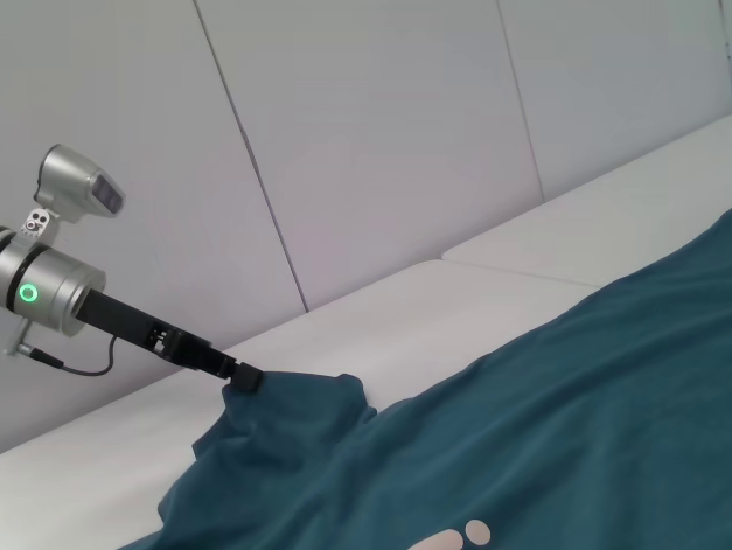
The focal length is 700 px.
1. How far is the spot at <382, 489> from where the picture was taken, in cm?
~42.7 cm
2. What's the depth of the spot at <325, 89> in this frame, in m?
~0.854 m
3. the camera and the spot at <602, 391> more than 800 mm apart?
Nope
